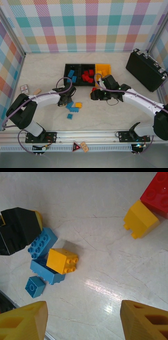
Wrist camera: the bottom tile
For a straight-on approach to the red brick at (166, 193), shift the end effector 8.0 cm to the right and 6.9 cm up.
The planar move that aligns the end effector with the tipped yellow brick at (140, 219) is 6.4 cm to the right and 4.2 cm up.
The distance separating the small blue brick at (34, 286) from the fingertips is 20.9 cm.
The approach depth from the fingertips to the tipped yellow brick at (140, 219) is about 8.6 cm.
The gripper's remaining advance to be level with the red brick at (166, 193) is 7.6 cm.
